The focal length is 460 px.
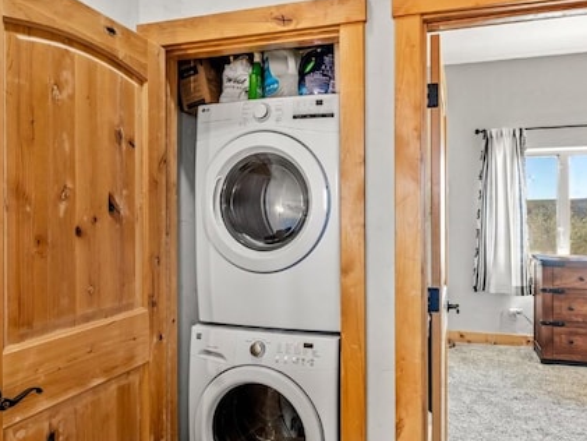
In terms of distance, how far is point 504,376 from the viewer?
141 inches

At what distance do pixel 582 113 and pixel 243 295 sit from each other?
3.95 metres

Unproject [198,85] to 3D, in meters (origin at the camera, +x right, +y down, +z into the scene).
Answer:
(-0.40, -0.58, 2.01)

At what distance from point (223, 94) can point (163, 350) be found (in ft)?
3.54

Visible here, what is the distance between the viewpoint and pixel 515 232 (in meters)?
4.31

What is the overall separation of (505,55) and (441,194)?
3210 millimetres

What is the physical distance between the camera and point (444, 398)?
2.09 meters

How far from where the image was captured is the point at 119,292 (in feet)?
5.30

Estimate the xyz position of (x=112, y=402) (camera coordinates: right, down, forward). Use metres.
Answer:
(-0.59, 0.60, 1.58)

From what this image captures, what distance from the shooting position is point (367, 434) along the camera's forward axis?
155cm

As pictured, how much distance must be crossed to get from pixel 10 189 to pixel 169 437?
46.0 inches

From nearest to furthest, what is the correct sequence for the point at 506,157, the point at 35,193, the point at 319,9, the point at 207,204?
1. the point at 35,193
2. the point at 319,9
3. the point at 207,204
4. the point at 506,157

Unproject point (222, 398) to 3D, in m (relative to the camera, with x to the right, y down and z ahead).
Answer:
(-0.28, 0.72, 1.88)

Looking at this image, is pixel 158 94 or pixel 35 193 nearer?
pixel 35 193

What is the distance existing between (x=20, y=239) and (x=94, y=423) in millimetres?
639

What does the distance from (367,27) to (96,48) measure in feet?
2.88

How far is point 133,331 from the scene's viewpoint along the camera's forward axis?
1.65 m

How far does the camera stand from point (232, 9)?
1.74 metres

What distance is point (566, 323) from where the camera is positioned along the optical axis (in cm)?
374

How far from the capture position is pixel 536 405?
3008mm

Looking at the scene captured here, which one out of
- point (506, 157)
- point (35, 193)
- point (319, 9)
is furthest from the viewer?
point (506, 157)

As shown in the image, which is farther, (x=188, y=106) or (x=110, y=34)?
(x=188, y=106)

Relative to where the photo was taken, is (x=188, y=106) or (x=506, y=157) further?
(x=506, y=157)
